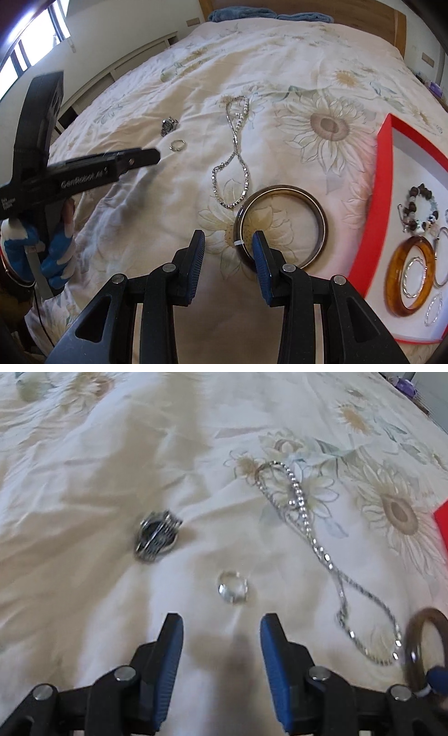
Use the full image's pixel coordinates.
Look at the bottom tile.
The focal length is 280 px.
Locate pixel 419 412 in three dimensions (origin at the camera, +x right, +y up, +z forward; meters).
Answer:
(0.600, 0.425, 0.616)

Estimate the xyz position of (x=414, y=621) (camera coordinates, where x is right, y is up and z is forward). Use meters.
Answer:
(0.134, -0.049, 0.160)

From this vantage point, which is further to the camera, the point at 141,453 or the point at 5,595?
the point at 141,453

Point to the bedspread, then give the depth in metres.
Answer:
[44,469], 0.143 metres

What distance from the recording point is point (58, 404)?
215mm

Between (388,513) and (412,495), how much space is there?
6.9 centimetres

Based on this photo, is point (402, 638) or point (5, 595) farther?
point (402, 638)

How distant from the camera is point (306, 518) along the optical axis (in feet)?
0.659

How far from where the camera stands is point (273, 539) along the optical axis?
184mm

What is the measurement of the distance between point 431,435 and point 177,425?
2.060 ft

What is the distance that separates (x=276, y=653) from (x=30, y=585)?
11.8 cm

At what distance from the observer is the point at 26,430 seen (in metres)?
0.185

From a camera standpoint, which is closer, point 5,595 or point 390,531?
point 5,595

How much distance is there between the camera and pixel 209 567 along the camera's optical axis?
16.0 cm

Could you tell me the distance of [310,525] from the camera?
0.651ft

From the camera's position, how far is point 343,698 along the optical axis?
0.218 feet

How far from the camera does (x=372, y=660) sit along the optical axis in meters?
0.149

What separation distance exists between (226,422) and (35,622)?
23.2 cm
